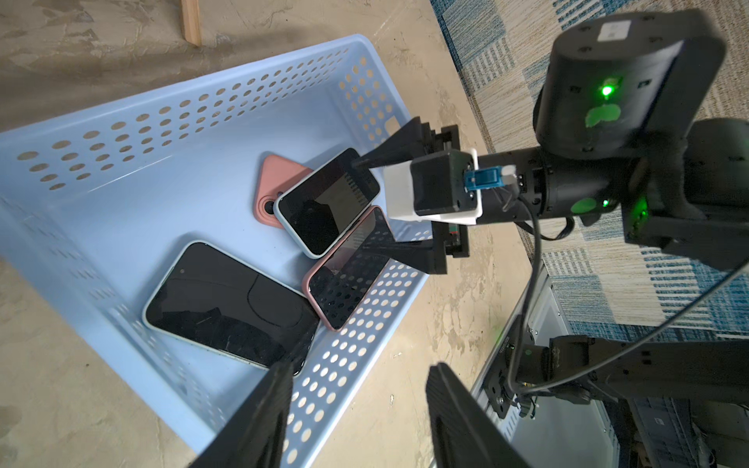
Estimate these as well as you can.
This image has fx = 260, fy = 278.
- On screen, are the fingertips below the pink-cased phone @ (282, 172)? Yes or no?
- Yes
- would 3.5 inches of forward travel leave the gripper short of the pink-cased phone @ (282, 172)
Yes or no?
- Yes
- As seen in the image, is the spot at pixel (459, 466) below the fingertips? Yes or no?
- Yes
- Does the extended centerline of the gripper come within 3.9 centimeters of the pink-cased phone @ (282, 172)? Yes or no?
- No
